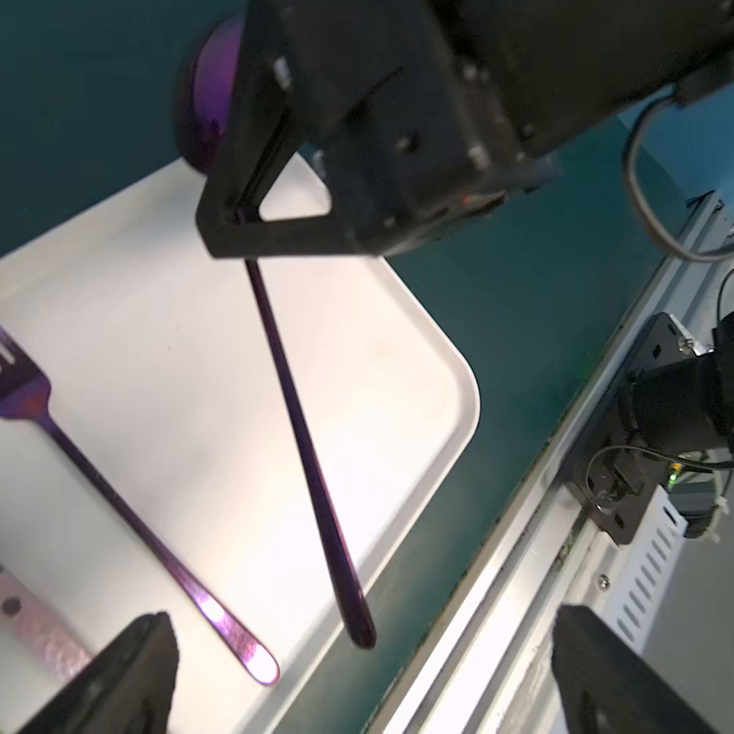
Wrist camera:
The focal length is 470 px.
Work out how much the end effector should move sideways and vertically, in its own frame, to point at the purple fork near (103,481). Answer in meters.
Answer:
0.116 m to the left, 0.059 m down
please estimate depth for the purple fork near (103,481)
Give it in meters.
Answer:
About 0.205 m
